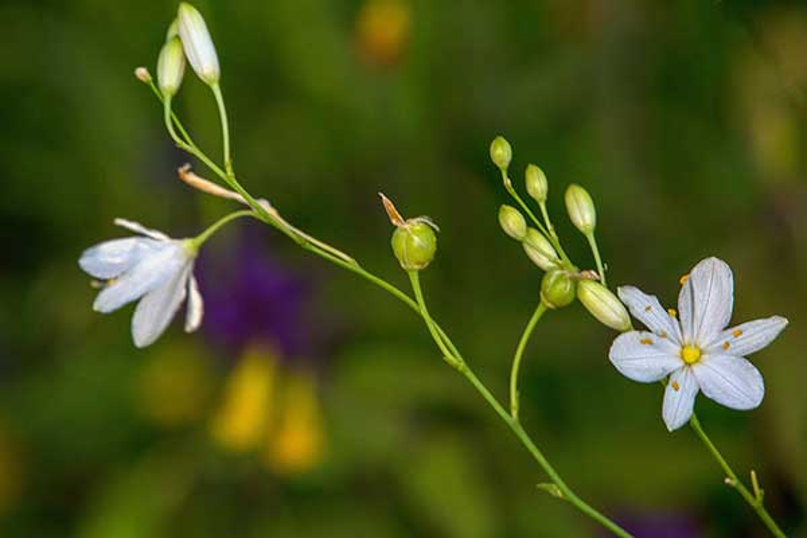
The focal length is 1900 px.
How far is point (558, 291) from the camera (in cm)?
25.8
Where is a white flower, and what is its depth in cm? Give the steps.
Position in the image: (696, 344)
Edge pixels: (620, 335), (760, 374)
Size in pixels = √((760 - 620)² + (374 - 335)²) = 145 px
True size ≈ 1.9 cm
Depth = focal length × true size / size in pixels = 1900 × 1.9 / 145 = 24.9 cm
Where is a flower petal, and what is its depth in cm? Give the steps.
Position in the image: (143, 277)
Edge pixels: (96, 310), (183, 249)
Size in pixels = √((183 - 96)² + (310 - 249)²) = 106 px
True size ≈ 1.6 cm
Depth = focal length × true size / size in pixels = 1900 × 1.6 / 106 = 28.7 cm
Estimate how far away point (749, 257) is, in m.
0.419
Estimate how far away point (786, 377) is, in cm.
39.6
